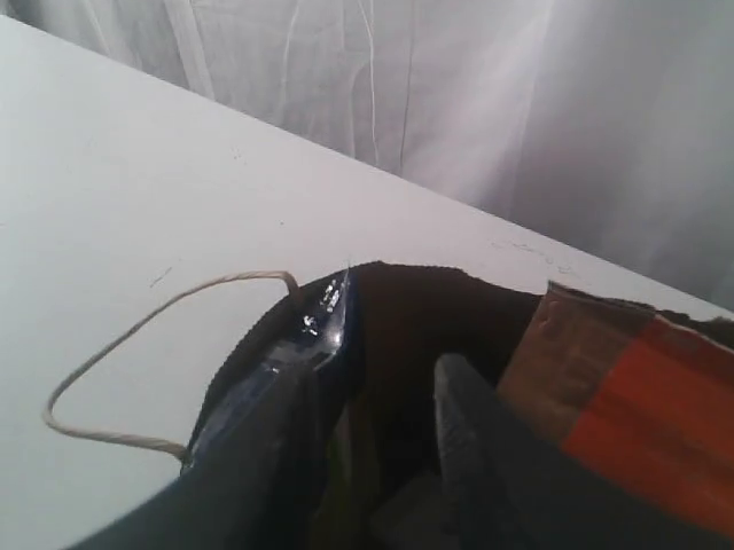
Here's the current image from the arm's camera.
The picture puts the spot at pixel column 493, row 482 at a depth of 7.3 centimetres.
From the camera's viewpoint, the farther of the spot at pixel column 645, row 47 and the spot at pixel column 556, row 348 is the spot at pixel column 645, row 47.
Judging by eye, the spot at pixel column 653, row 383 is 19.0 centimetres from the camera.
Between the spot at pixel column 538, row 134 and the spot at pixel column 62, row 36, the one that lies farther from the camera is the spot at pixel column 62, row 36.
